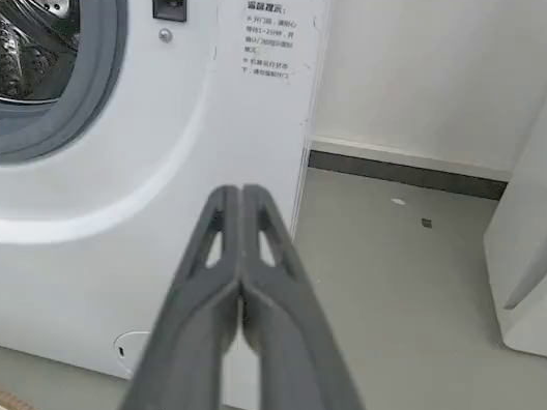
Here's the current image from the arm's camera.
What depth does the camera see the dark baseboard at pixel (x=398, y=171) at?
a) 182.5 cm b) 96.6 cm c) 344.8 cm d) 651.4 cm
b) 96.6 cm
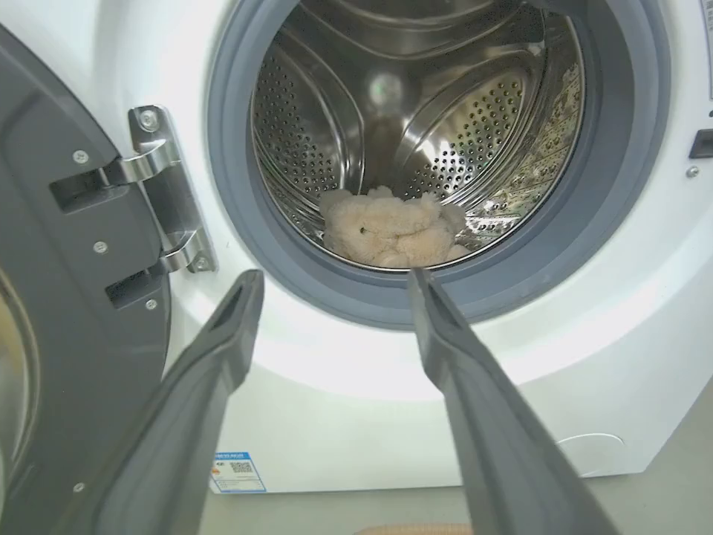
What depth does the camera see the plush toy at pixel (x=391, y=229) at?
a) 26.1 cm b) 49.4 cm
b) 49.4 cm
